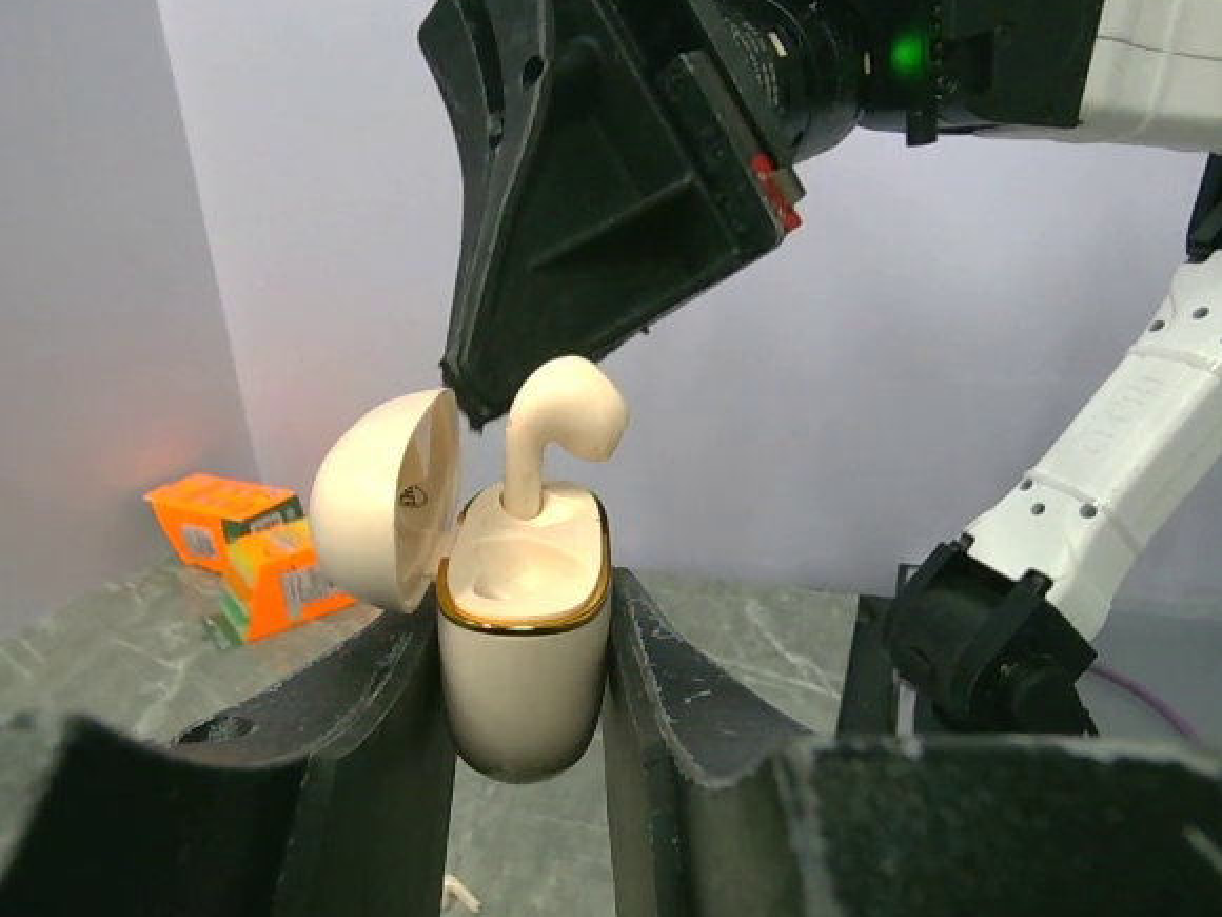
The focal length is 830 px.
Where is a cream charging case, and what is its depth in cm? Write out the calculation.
Location: (523, 584)
Opposite edges: (369, 414), (596, 716)
Span in pixels = sqrt((596 - 369)**2 + (716 - 414)**2) = 378 px
True span ~ 5.2 cm
Depth = focal length * true span / span in pixels = 830 * 5.2 / 378 = 11.4 cm
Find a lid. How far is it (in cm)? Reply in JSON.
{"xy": [384, 492], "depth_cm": 9.9}
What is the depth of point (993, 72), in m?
0.261
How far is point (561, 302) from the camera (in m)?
0.183
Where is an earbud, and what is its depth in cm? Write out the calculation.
Location: (569, 407)
Opposite edges: (504, 468), (609, 384)
Span in pixels = sqrt((609 - 504)**2 + (468 - 384)**2) = 134 px
True span ~ 2.1 cm
Depth = focal length * true span / span in pixels = 830 * 2.1 / 134 = 13.0 cm
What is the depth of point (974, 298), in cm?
62.2
